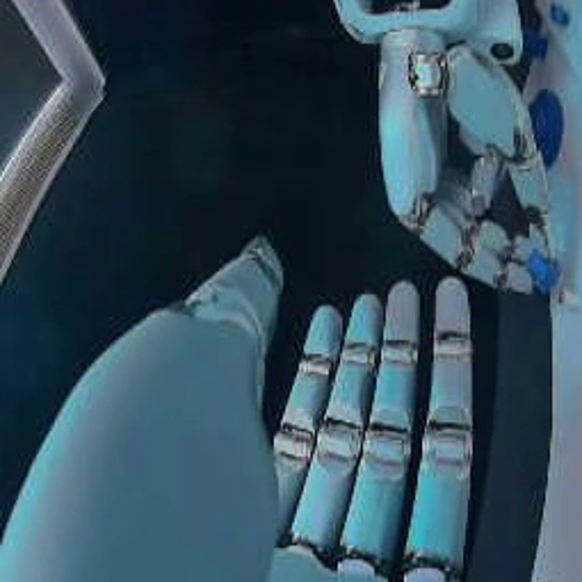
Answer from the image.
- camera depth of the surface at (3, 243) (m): 1.32
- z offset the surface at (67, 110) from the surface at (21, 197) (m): 0.23
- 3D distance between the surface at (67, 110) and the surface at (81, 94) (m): 0.14
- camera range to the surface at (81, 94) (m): 1.70
